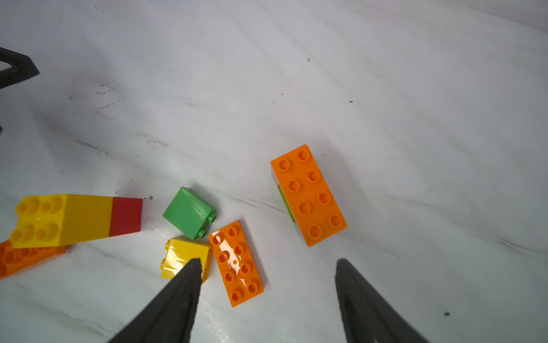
- I'm trying to figure out the layout here. Is the yellow brick at (61, 219) on the left or the right of the studded orange top brick at (316, 213) in the photo?
- Left.
- In the picture, would the yellow brick at (61, 219) be moved right or left to get to the green brick at (189, 212)?
- Right.
